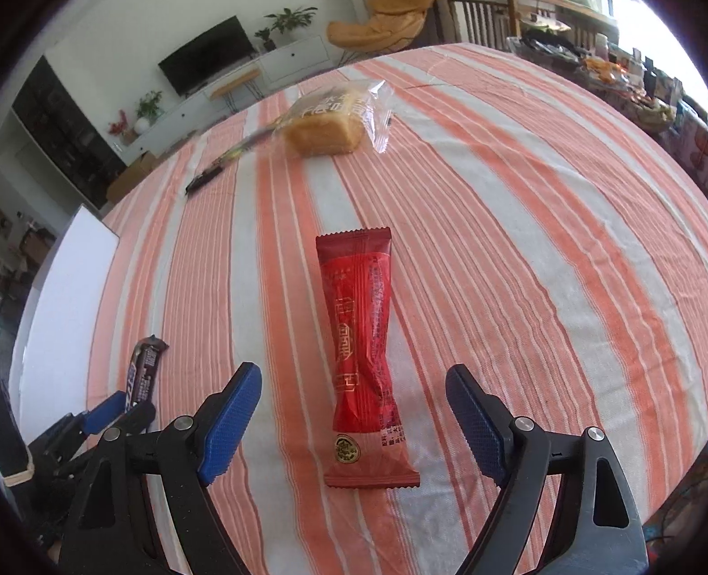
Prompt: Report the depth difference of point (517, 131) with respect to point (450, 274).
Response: Roughly 4.7 cm.

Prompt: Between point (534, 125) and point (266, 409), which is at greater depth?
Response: Point (534, 125).

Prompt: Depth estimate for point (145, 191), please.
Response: Roughly 40.3 cm.

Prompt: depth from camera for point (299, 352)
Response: Roughly 15.3 cm.

